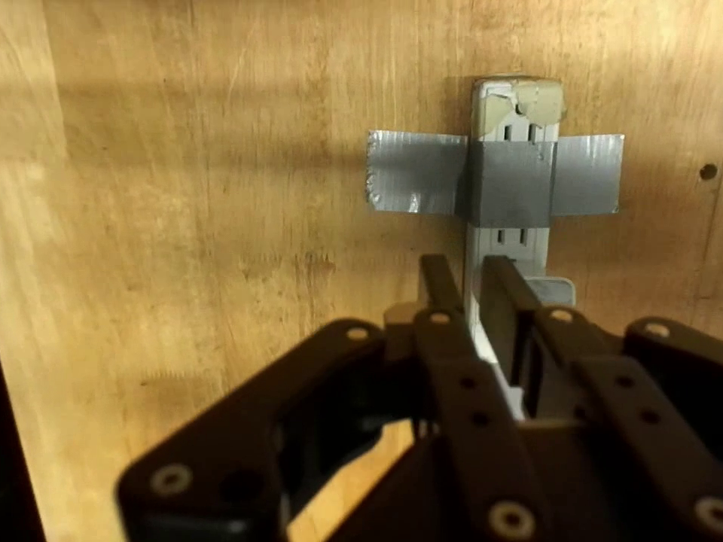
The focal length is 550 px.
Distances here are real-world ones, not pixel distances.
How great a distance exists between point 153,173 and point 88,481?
9.11 inches

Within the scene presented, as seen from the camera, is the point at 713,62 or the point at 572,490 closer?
the point at 572,490

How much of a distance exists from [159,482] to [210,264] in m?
0.277

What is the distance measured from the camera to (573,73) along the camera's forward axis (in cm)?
30.9

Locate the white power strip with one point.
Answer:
(510, 251)

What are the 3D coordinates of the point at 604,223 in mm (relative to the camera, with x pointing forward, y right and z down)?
(336, 149, -29)

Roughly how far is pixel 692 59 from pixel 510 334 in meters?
0.254

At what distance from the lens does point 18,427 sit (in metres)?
0.389

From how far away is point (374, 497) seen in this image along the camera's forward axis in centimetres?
8.1

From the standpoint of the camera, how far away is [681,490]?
6.9 centimetres

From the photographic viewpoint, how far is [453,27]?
11.90 inches

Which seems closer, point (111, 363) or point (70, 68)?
point (70, 68)

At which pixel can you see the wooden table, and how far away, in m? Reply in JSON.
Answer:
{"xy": [194, 225], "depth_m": 0.341}

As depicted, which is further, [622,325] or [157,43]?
[622,325]

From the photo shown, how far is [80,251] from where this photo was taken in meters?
0.347

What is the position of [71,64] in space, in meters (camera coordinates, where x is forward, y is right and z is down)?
(0.312, -0.161, -0.115)

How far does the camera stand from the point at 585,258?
343mm

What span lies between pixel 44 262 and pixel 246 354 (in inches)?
5.37

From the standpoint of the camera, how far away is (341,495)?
1.314ft
